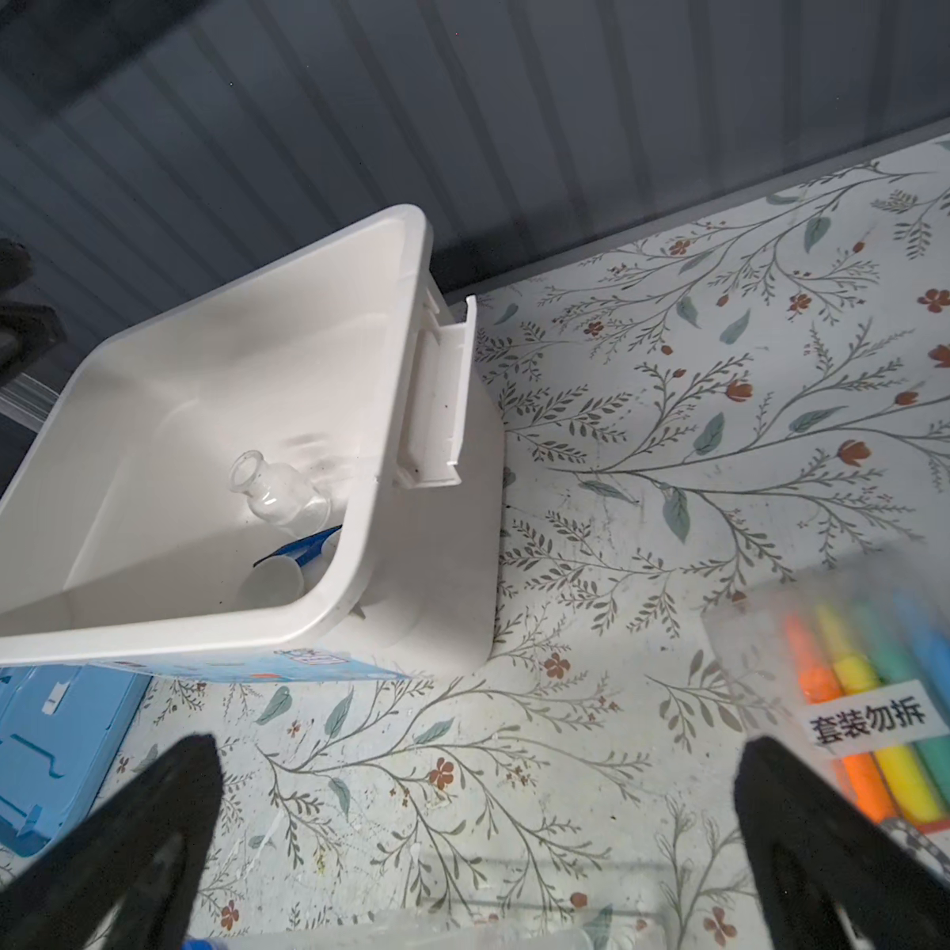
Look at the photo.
Is the white bin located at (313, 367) right of the gripper or left of it? Format: JSON Answer: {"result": "left"}
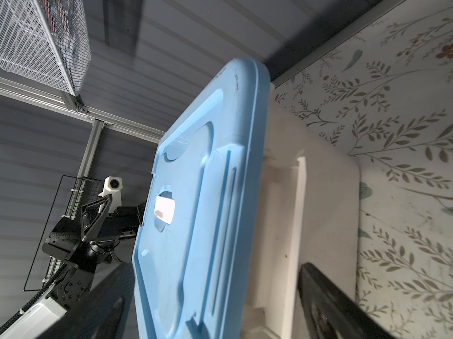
Is the blue lid right of the gripper or left of it? Format: JSON Answer: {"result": "left"}
